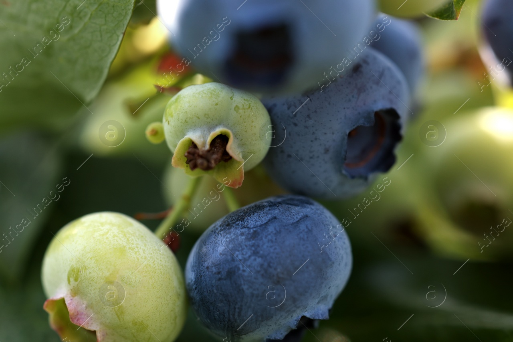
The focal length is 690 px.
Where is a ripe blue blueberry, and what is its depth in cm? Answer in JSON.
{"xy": [269, 270], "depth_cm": 5.3}
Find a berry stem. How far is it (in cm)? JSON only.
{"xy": [178, 208], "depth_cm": 6.1}
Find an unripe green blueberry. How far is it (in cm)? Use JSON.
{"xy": [113, 288], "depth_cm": 5.5}
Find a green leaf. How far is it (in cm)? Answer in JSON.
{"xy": [11, 198], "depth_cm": 8.1}
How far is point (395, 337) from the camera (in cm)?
8.1
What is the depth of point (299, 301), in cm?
5.4
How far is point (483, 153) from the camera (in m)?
0.079
